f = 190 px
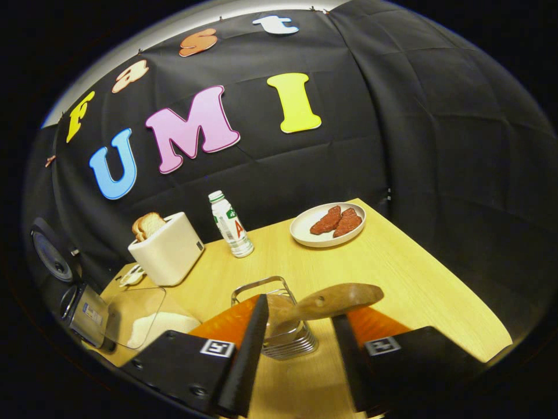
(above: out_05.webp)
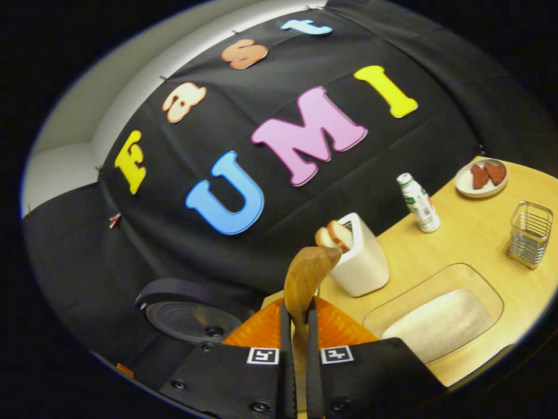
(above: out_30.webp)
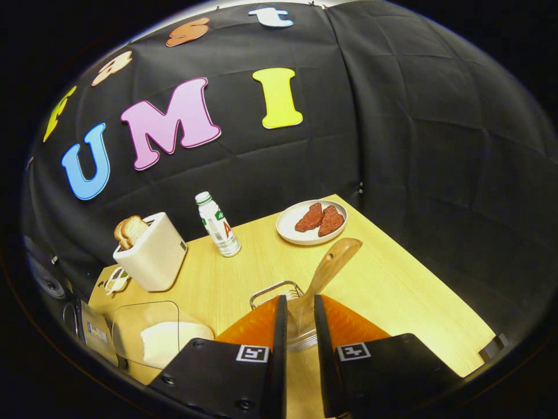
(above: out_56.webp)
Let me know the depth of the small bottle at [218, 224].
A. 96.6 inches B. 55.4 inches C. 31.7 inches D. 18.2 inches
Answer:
D
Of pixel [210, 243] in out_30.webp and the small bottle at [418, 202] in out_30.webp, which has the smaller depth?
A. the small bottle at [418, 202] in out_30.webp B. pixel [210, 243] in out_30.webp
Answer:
A
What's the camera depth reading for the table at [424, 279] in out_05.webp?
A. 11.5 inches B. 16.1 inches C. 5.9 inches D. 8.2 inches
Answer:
D
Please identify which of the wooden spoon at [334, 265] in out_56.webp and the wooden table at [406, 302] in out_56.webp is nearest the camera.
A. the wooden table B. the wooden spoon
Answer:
B
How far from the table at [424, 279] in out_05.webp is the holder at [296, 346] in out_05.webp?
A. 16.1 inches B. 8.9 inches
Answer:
B
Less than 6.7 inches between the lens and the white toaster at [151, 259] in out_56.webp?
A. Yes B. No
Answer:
B
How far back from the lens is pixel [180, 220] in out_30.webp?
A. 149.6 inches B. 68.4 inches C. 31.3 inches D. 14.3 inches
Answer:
C
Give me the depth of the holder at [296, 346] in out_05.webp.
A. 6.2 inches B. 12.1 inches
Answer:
A
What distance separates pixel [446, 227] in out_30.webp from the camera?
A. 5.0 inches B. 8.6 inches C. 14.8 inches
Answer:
C
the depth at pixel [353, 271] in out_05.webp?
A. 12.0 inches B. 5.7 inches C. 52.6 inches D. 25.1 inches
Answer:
A
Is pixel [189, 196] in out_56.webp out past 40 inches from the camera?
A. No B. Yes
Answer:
A
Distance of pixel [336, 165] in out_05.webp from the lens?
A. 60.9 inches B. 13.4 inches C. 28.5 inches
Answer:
C
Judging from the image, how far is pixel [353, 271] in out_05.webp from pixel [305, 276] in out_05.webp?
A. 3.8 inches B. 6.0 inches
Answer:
A
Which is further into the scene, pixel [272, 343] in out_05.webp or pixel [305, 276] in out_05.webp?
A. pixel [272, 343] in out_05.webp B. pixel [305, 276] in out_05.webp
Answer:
B
